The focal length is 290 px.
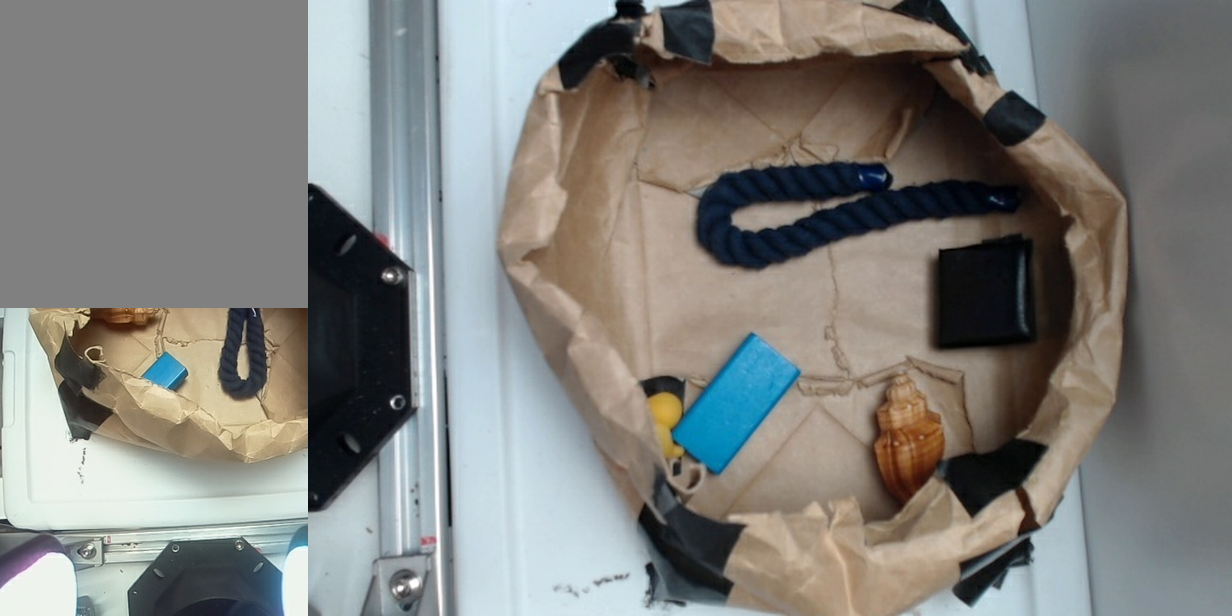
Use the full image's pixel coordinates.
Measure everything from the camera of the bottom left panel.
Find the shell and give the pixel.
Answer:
(129, 308)

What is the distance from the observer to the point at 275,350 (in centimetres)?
27.0

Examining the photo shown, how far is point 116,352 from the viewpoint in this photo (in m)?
0.284

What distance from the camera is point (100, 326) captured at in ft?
0.940

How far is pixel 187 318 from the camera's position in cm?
27.9

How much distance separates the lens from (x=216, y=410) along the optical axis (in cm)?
27.3

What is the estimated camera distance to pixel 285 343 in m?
0.269

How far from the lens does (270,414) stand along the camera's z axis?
269mm

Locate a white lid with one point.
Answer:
[193,485]

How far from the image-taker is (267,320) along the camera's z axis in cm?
27.1
